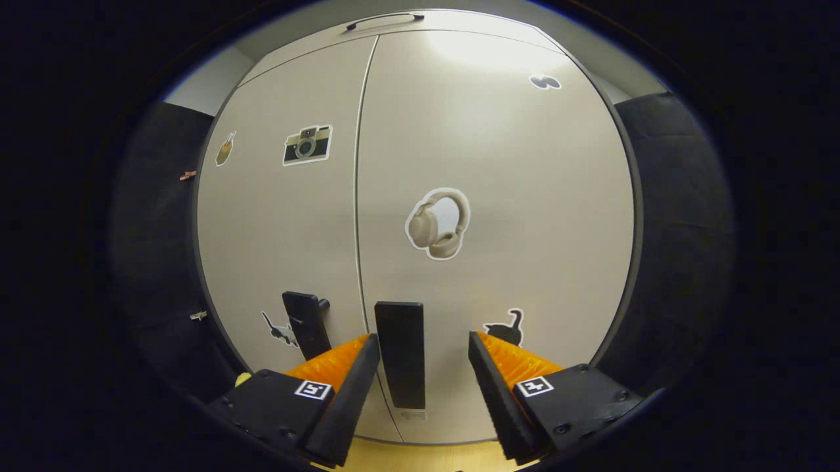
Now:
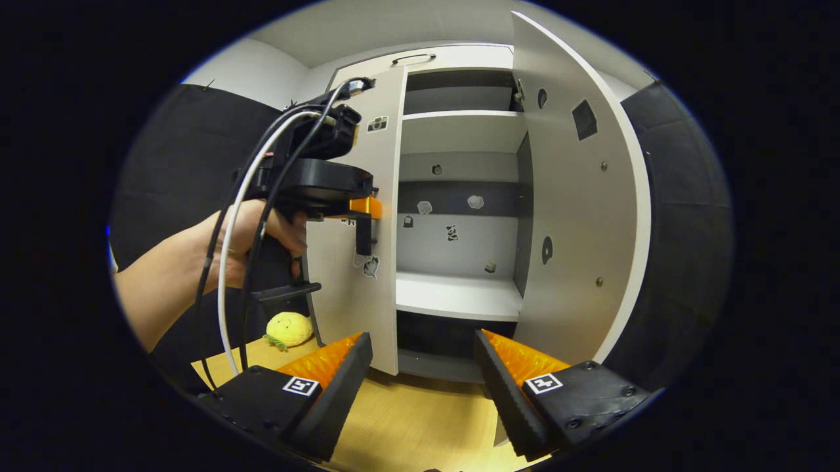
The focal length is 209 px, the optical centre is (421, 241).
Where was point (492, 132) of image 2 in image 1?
hidden
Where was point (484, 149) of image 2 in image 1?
hidden
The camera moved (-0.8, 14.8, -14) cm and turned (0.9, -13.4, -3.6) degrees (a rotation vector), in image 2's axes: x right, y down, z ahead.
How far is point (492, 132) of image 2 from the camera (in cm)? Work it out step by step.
In image 1: hidden, so can't triangulate
Depth: about 44.0 cm
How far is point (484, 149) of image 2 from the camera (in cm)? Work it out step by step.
In image 1: hidden, so can't triangulate
Depth: about 57.2 cm
